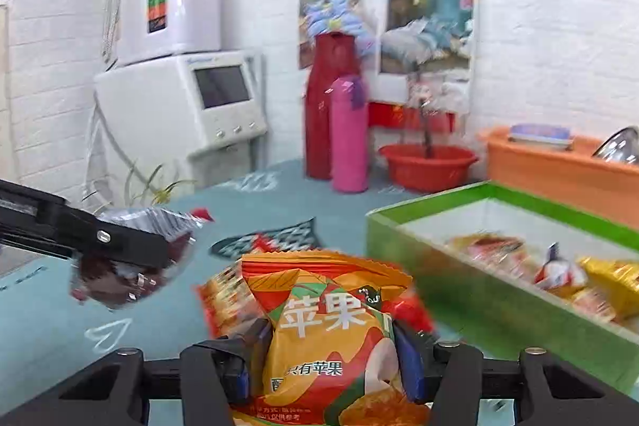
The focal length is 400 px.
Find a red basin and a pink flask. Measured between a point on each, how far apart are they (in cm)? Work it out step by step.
Red basin: at (427, 167), depth ≈ 63.5 cm
Pink flask: at (348, 134), depth ≈ 64.0 cm
Gap in the image plane ≈ 14.2 cm
Depth gap = 64.0 - 63.5 = 0.5 cm
Straight-line distance = √(gap in the image plane² + depth gap²) = √(14.2² + 0.5²) = 14.2 cm
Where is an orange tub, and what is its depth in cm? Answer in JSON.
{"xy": [579, 175], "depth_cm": 43.5}
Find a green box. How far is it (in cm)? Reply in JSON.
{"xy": [504, 309], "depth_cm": 26.0}
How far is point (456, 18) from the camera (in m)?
0.65
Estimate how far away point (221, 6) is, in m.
0.91
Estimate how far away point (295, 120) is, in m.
0.92
